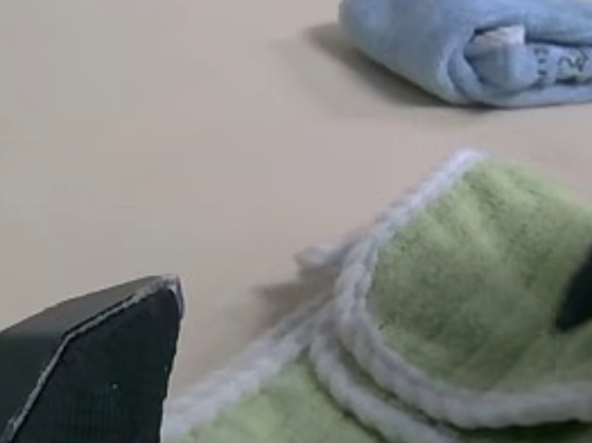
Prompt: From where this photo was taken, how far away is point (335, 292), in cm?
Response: 27.7 cm.

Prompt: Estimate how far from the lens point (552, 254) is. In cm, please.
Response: 29.1 cm.

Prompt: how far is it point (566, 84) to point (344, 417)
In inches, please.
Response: 12.0 in.

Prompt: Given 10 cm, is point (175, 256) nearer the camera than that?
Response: No.

